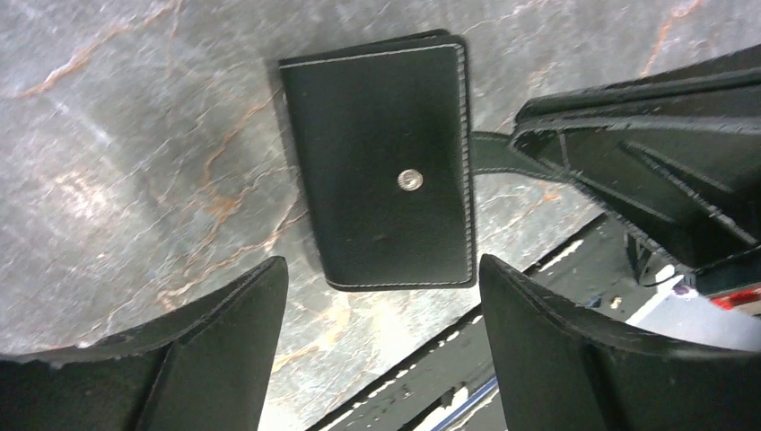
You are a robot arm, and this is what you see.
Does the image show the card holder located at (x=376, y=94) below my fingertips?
No

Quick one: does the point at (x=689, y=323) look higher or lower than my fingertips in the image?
Lower

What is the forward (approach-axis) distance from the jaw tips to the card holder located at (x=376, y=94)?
Roughly 5 centimeters

